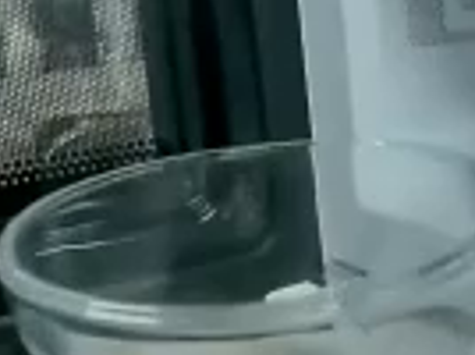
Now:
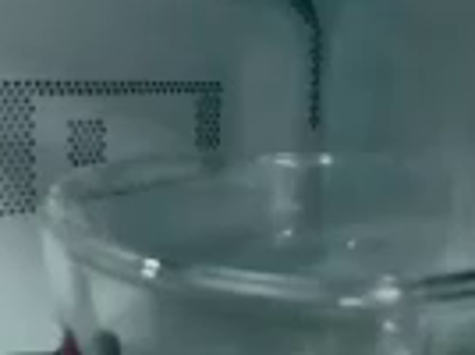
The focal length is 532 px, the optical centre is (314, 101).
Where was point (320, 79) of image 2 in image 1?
out of view
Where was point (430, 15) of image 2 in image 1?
out of view
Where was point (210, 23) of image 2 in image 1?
out of view
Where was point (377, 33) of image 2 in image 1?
out of view
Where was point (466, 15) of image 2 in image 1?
out of view
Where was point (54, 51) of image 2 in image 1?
out of view
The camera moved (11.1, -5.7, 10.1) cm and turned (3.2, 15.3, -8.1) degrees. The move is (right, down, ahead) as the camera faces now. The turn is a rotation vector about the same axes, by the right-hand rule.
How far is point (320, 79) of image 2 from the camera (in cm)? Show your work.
Match in image 1: out of view, so can't triangulate
Estimated depth: about 30.2 cm
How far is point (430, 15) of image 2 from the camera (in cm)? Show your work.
Match in image 1: out of view, so can't triangulate
Estimated depth: about 25.8 cm
